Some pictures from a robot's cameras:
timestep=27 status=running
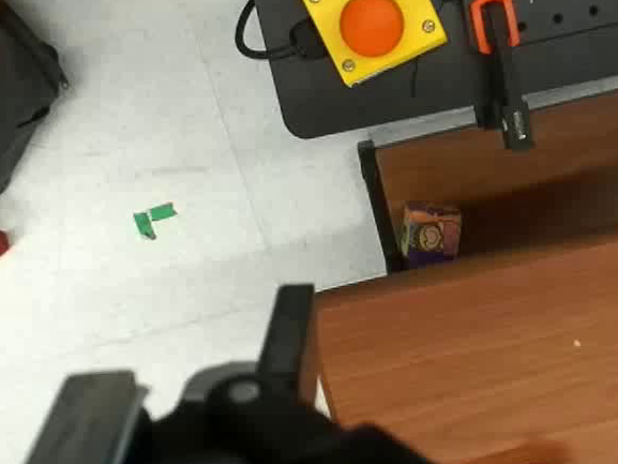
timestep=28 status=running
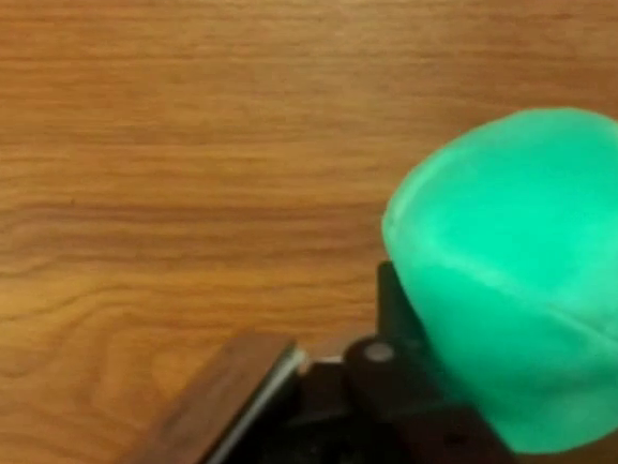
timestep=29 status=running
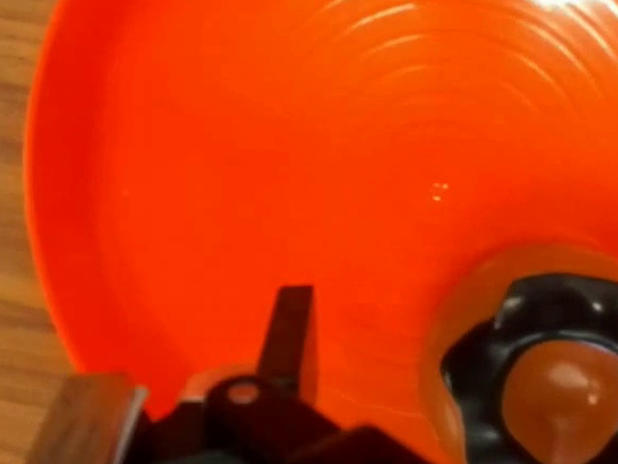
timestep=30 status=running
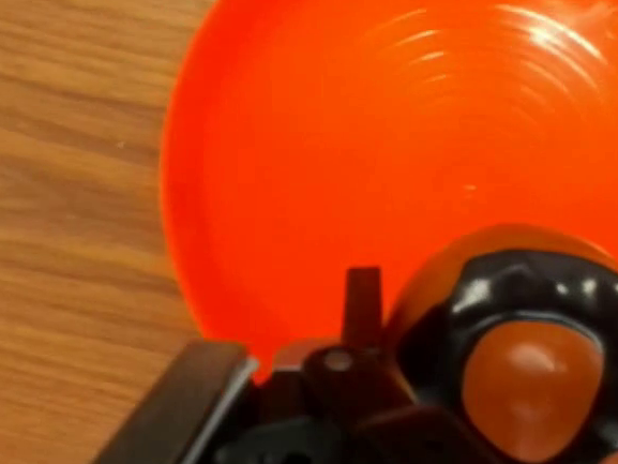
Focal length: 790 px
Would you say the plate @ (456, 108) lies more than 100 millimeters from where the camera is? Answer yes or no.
yes
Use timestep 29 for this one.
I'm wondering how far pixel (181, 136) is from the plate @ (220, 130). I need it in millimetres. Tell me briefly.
From the plate @ (220, 130) to pixel (181, 136) it is 9 millimeters.
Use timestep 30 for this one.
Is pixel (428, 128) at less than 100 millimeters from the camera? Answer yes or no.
no
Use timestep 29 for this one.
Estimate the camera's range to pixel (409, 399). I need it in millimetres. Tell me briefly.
Pixel (409, 399) sits 193 millimeters from the camera.
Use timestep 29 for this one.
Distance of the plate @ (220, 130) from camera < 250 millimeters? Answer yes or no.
yes
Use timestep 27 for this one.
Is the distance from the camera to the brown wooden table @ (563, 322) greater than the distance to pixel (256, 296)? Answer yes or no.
no
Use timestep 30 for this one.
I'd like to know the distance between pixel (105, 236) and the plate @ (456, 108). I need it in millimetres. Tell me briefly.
The segment joining pixel (105, 236) and the plate @ (456, 108) has a length of 123 millimeters.
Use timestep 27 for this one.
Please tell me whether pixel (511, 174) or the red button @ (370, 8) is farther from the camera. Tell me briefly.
Given pixel (511, 174) and the red button @ (370, 8), the farther one from the lens is pixel (511, 174).
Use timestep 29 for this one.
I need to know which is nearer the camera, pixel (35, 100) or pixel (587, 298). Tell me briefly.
Between pixel (35, 100) and pixel (587, 298), the one more in the foreground is pixel (587, 298).
